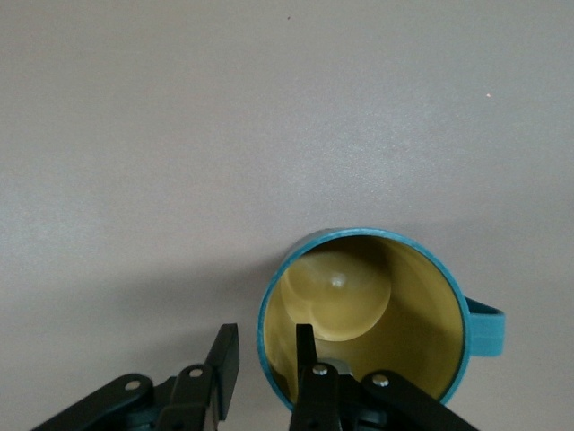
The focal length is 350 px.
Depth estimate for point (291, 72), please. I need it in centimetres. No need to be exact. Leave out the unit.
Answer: 22
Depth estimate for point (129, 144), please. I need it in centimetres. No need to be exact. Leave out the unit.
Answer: 23
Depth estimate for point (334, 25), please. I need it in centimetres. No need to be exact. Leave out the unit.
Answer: 22
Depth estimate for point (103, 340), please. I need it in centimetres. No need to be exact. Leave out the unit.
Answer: 23
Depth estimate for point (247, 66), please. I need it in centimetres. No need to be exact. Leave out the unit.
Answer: 22
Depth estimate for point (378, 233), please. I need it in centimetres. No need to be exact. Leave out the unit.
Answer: 15
